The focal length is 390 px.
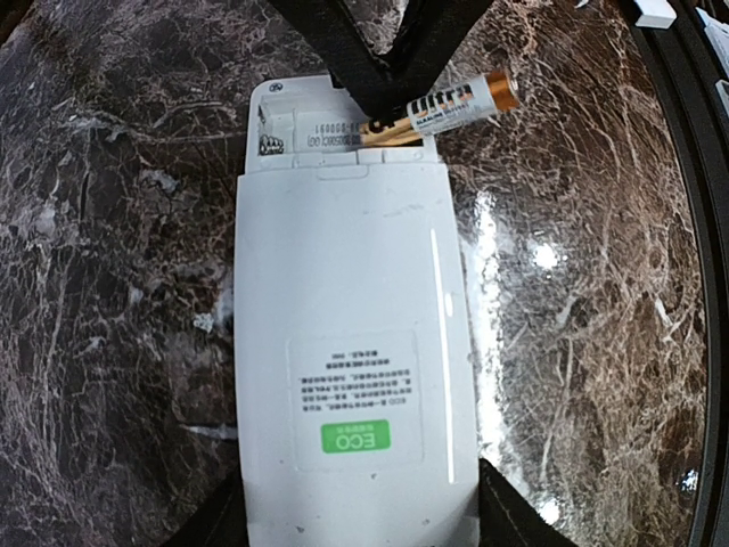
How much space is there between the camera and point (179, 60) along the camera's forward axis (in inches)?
4.82

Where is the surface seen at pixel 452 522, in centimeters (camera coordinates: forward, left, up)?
(7.5, -2.2, -5.6)

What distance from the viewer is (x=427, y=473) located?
7.8 cm

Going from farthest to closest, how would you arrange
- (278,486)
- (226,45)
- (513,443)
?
(226,45), (513,443), (278,486)

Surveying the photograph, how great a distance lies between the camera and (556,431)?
10.0 cm

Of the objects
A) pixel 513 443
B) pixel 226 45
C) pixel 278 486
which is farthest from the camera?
pixel 226 45

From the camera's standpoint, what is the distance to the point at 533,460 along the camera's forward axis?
0.10 m

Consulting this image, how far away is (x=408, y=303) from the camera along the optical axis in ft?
0.29

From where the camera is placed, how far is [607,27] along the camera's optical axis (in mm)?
132

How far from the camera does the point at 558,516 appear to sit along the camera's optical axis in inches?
2.37

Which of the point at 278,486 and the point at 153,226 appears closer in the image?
the point at 278,486

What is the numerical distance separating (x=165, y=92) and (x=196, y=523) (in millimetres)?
135

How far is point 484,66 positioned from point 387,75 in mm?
58

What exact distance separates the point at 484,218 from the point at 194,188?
0.09m

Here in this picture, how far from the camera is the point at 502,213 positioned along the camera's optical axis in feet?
0.37

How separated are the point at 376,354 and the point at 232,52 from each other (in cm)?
11.7

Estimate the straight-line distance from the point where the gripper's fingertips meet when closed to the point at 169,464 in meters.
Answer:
0.06

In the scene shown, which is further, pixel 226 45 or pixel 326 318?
pixel 226 45

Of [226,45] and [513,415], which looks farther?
[226,45]

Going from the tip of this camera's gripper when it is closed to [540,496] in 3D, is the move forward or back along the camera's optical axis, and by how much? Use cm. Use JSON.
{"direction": "back", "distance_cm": 2.4}

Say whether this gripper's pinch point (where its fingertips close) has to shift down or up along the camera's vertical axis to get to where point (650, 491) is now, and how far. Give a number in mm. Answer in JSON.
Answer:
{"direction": "down", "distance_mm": 22}

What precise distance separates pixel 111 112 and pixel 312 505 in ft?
0.48

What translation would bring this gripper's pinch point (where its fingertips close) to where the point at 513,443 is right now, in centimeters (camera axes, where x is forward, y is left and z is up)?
(0.7, -4.3, 0.6)

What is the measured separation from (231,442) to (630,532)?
13.7 cm

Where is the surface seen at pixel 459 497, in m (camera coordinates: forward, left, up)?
(0.076, -0.024, -0.050)

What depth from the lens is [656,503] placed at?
0.306 feet

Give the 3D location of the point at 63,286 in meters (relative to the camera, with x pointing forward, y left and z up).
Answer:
(0.106, 0.097, -0.004)
